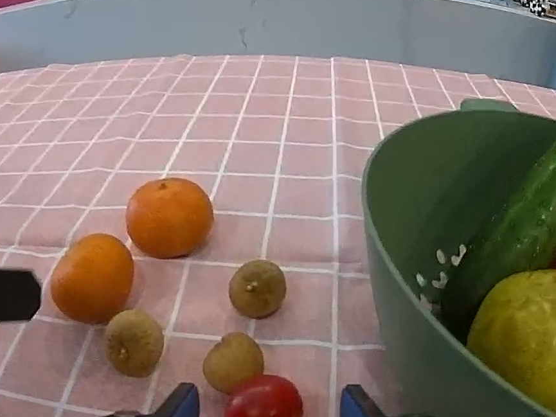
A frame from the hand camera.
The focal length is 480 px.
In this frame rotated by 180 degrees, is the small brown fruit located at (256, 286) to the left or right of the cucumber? right
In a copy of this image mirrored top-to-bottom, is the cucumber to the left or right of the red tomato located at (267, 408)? right
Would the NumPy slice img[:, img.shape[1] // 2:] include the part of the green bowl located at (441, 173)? yes
